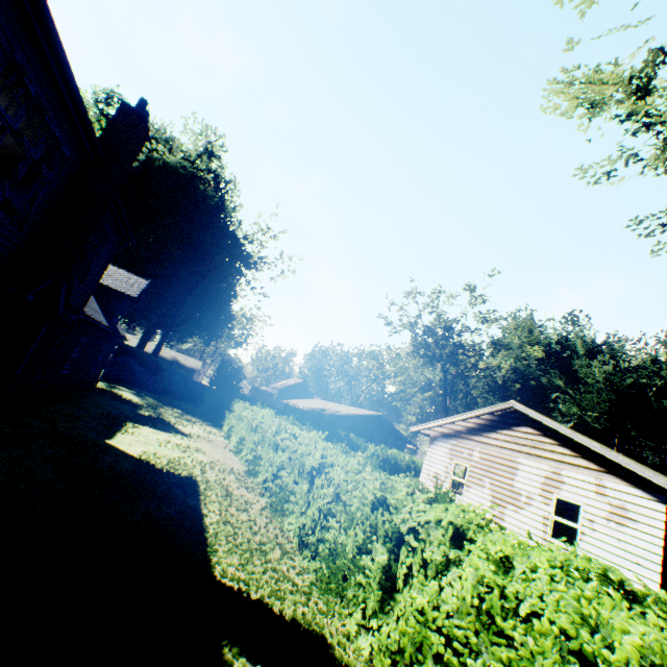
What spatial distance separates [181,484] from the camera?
9117 mm

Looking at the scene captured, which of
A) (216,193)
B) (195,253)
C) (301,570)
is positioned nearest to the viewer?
(301,570)

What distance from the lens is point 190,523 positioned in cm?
690

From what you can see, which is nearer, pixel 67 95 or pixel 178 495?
pixel 67 95

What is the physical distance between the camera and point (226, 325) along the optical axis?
66.8m

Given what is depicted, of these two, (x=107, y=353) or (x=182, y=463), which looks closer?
(x=182, y=463)

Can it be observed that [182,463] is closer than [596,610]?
No

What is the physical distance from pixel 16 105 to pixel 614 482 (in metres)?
19.1

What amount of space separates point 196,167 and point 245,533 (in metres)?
42.1

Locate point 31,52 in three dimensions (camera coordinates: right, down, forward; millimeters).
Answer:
(-4912, -4573, 5430)

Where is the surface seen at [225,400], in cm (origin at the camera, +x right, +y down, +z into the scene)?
(-816, 509, 2523)

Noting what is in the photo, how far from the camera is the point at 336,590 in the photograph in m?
5.89

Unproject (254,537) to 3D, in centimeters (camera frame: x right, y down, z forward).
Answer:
(-175, 454, 743)

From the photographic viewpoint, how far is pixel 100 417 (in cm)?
1321

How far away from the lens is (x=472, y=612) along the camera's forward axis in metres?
3.87

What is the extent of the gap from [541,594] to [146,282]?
22.0 meters

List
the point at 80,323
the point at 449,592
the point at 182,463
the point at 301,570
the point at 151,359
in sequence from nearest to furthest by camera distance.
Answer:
the point at 449,592 → the point at 301,570 → the point at 182,463 → the point at 80,323 → the point at 151,359

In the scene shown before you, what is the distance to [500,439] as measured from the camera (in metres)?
15.1

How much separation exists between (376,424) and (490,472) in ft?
82.9

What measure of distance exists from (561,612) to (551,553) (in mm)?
1861

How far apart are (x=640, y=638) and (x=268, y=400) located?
79.0 meters

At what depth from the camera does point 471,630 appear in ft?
12.3

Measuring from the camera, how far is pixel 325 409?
4241cm
